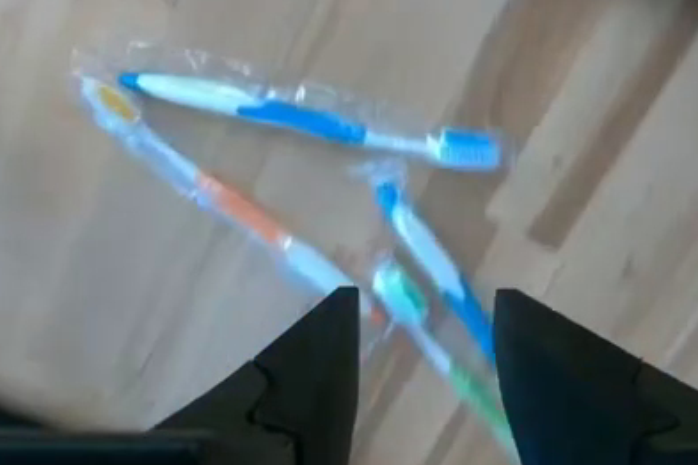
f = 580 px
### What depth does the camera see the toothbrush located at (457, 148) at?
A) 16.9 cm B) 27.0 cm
B) 27.0 cm

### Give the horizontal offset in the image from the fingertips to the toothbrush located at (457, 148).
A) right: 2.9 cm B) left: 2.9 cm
A) right: 2.9 cm

